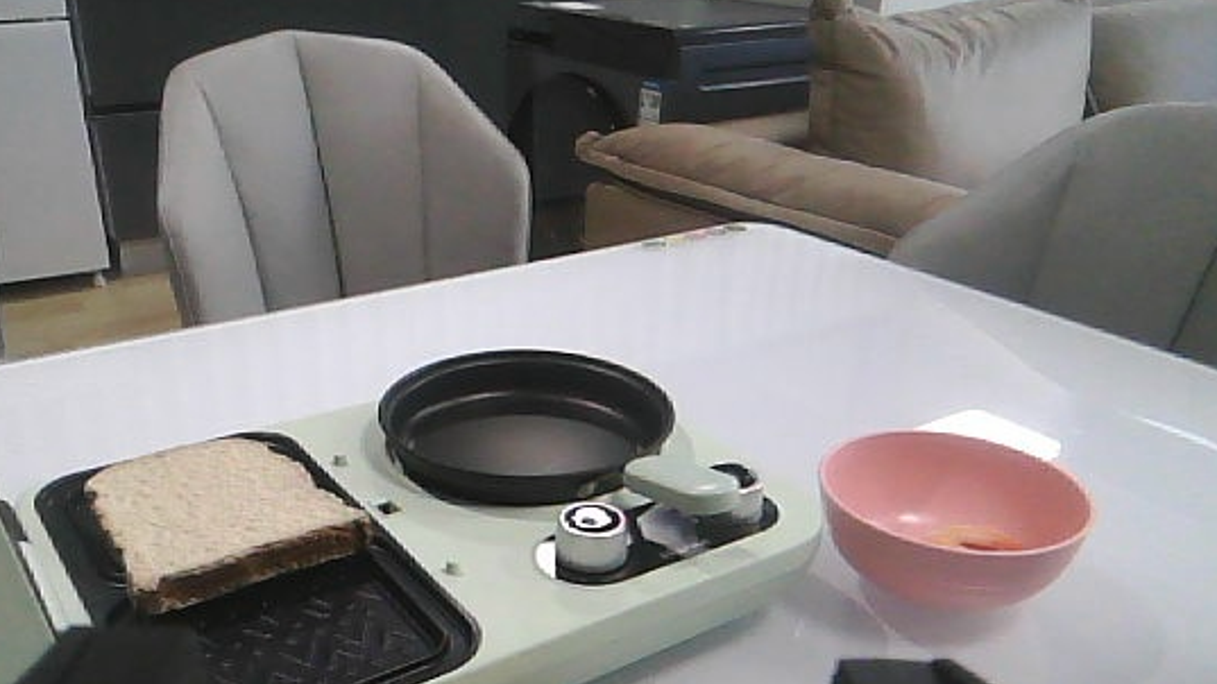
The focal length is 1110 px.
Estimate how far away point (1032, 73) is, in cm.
207.2
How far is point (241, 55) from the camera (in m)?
1.387
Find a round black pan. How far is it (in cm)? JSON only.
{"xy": [511, 429], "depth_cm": 64.4}
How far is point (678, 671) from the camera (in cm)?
53.5
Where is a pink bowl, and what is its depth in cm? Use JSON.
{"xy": [950, 519], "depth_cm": 62.8}
